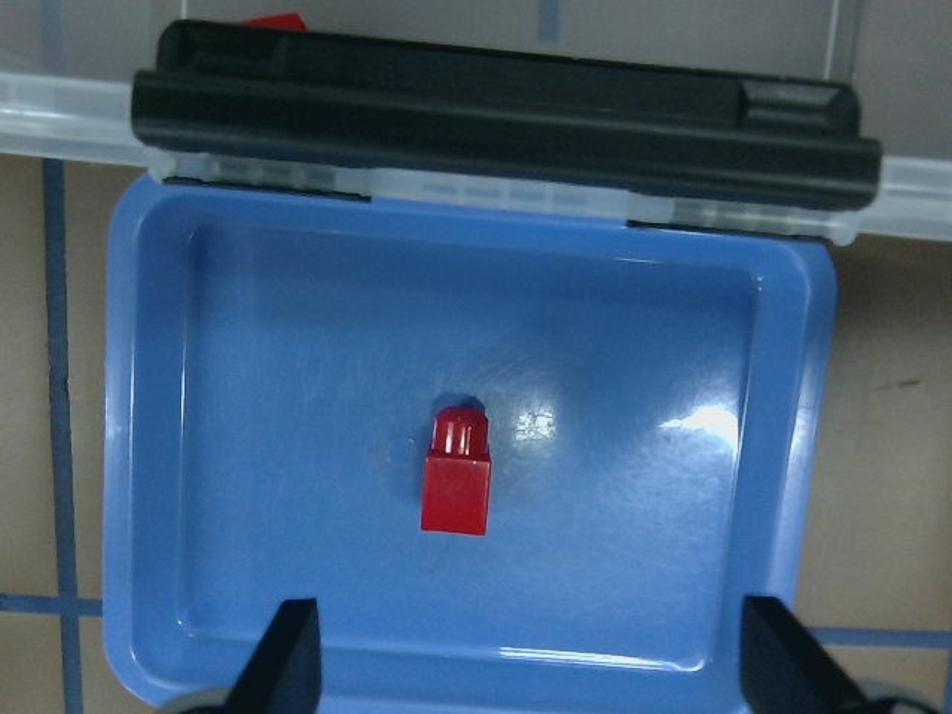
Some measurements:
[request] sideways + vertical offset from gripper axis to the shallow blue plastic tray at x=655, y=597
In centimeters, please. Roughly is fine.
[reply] 8 cm right, then 9 cm down
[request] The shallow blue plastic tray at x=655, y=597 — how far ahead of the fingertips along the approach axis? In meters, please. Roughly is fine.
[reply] 0.19 m
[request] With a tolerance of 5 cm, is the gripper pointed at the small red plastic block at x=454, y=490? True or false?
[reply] True
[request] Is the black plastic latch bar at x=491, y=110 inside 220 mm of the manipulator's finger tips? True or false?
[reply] True
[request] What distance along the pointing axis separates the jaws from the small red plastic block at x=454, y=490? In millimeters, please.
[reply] 157 mm
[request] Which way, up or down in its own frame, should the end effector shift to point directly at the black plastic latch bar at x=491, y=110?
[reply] Up
